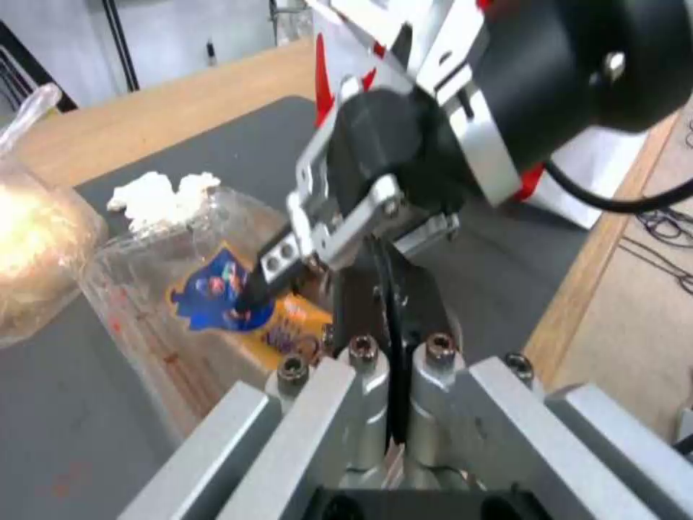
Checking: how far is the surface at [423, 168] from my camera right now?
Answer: approximately 0.130m
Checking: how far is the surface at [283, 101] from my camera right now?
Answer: approximately 0.490m
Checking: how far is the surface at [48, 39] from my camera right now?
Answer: approximately 2.307m
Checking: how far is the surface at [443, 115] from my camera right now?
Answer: approximately 0.121m
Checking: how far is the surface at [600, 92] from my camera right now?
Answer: approximately 0.109m
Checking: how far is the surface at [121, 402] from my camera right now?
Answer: approximately 0.180m
